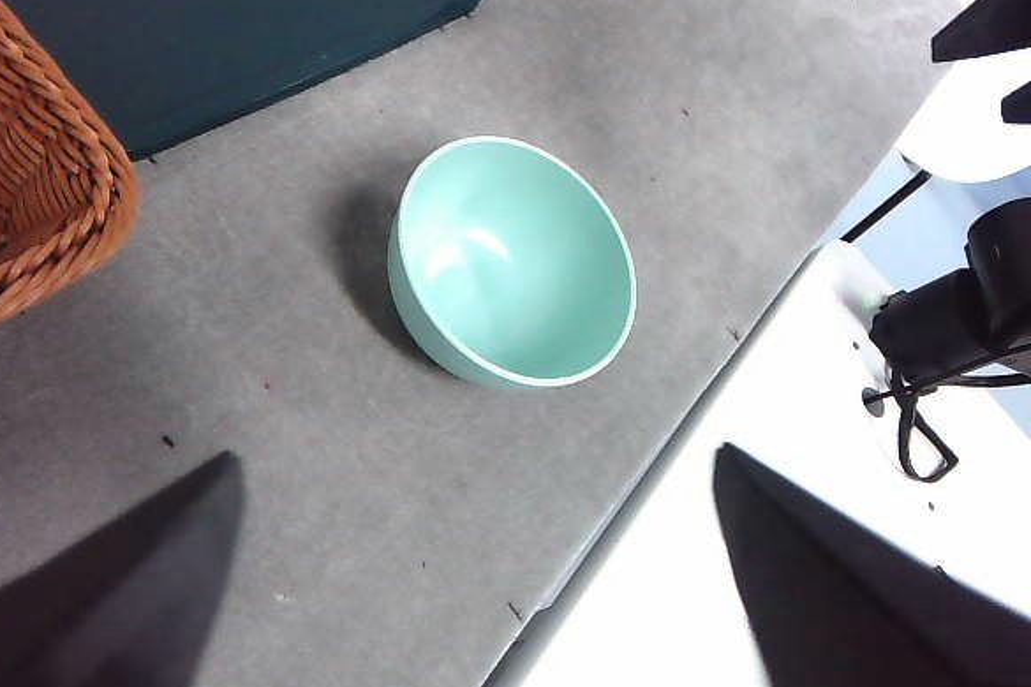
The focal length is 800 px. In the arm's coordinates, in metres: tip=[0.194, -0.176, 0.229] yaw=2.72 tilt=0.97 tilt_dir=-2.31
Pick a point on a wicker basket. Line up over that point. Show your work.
Wicker basket: at (18, 180)
Where the gripper would land: (241, 639)
Gap right in the image ≈ -0.106 m
Gap up in the image ≈ 0.141 m
Image right, in the arm's axes = (cos(yaw), sin(yaw)) = (cos(2.72), sin(2.72)) = (-0.912, 0.409)
Image up, in the arm's axes = (-sin(yaw), cos(yaw)) = (-0.409, -0.912)
Move = gap right × image right + gap up × image up = -0.106 × (-0.912, 0.409) + 0.141 × (-0.409, -0.912) = (0.039, -0.172) m
Goal = tip + move = (0.194, -0.176) + (0.039, -0.172) = (0.233, -0.348) m
Length of the move = √(0.039² + (-0.172)²) = 0.176 m
Lined up before moving (within 0.02 m)? 0.176 ≥ 0.02, so no
